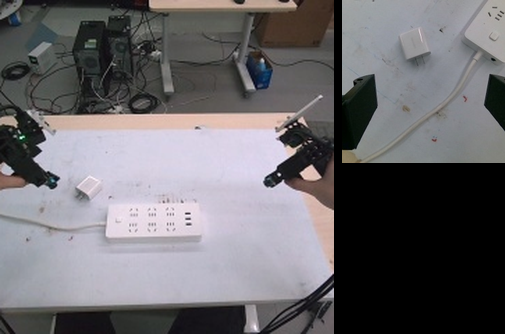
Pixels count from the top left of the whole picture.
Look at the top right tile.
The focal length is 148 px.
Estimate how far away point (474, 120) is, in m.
0.26
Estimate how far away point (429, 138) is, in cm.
27.4
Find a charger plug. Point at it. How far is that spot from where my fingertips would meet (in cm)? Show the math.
Where the fingertips would meet: pixel (430, 91), depth ≈ 11.4 cm
Charger plug: pixel (414, 44), depth ≈ 25.8 cm
Forward = object depth − fingertip depth = 25.8 − 11.4 = 14.4 cm
Right of the fingertips ≈ -1.5 cm
Down from the fingertips ≈ -7.2 cm
Straight-line distance = √(forward² + right² + down²) = √(14.4² + (-1.5)² + (-7.2)²) = 16.2 cm
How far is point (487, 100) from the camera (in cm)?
11.7
